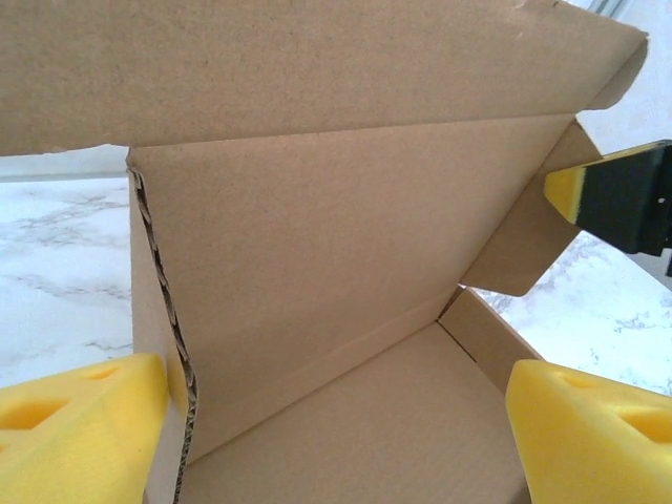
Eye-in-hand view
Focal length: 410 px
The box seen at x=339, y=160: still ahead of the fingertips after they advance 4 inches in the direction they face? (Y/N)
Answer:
N
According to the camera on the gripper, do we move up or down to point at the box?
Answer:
It's up.
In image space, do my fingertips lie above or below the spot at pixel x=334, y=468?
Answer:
The fingertips appear above the spot at pixel x=334, y=468 in the photo.
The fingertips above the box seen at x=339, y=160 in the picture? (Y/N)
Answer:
N.
